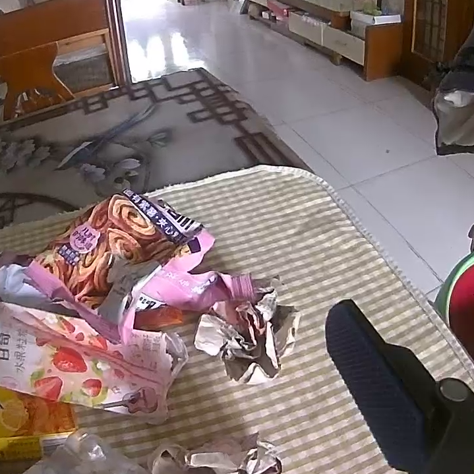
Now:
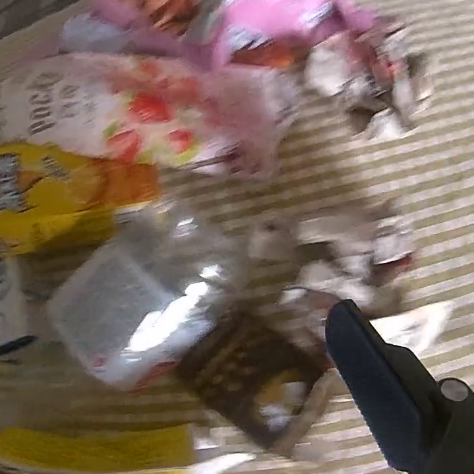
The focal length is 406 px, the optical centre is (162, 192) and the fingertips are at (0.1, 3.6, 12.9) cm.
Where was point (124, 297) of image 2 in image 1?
out of view
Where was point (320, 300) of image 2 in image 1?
out of view
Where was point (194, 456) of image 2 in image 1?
out of view
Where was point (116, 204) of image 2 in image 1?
[42, 433]
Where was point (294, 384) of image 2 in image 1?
out of view
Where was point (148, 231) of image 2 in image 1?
[69, 454]
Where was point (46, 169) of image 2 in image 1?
out of view
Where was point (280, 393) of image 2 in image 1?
out of view
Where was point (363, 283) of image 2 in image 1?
out of view
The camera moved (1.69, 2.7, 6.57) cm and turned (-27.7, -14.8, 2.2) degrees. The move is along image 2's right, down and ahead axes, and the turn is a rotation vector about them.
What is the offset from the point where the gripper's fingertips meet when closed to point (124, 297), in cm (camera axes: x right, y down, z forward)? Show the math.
Same point in image 1: out of view, so can't triangulate
Depth by eye ≈ 17.0 cm
Right of the camera = (x − centre x) × depth ÷ focal length = (124 − 162) × 17.0 ÷ 406 = -1.6 cm
Down from the camera = (y − centre y) × depth ÷ focal length = (297 − 192) × 17.0 ÷ 406 = 4.4 cm
From the fingertips = (right, down, depth) − fingertips = (-1.6, 4.4, 17.0) − (0.1, 3.6, 12.9) = (-1.7, 0.8, 4.1) cm
Would closing now pinch that exact spot? no
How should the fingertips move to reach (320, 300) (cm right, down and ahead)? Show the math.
Same point in image 1: out of view, so can't triangulate
Depth by eye ≈ 14.7 cm
Right of the camera ≈ 6.2 cm
Down from the camera ≈ 4.3 cm
From the fingertips = (right, down, depth) − fingertips = (6.2, 4.3, 14.7) − (0.1, 3.6, 12.9) = (6.1, 0.7, 1.8) cm
Would closing now pinch that exact spot? no
